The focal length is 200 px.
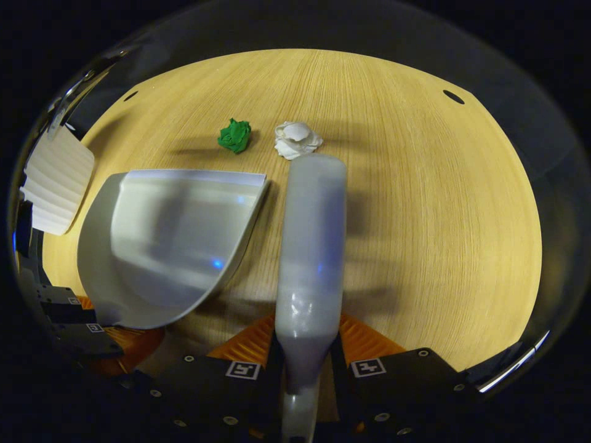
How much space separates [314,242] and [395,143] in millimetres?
164

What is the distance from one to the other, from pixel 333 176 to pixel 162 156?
0.676ft

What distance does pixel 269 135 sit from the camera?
0.183 m

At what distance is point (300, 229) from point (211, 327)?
0.416ft

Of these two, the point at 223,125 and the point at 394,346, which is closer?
the point at 394,346

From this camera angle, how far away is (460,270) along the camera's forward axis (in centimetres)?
13.6

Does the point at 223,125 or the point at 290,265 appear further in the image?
the point at 223,125

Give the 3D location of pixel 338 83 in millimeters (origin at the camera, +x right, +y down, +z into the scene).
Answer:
(59, -220, 208)

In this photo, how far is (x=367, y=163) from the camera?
0.169 meters

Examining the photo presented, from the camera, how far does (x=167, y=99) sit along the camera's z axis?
224 mm

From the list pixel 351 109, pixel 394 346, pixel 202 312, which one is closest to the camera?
pixel 394 346

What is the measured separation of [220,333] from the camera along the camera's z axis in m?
0.133

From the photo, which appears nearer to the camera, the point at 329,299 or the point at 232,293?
the point at 329,299

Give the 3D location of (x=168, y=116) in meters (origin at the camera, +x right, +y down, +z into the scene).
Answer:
(-0.188, -0.178, 0.207)

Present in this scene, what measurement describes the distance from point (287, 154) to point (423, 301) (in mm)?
192

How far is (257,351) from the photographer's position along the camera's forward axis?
8.2 centimetres

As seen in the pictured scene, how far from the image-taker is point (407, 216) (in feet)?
0.503

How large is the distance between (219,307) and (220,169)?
0.465ft

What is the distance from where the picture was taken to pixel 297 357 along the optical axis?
0.295 ft

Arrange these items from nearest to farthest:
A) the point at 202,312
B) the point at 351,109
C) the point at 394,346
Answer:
1. the point at 394,346
2. the point at 202,312
3. the point at 351,109

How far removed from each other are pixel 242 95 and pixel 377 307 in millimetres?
312

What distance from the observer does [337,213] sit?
0.345ft

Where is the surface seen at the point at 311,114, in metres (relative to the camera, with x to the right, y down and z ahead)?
(0.018, -0.135, 0.189)
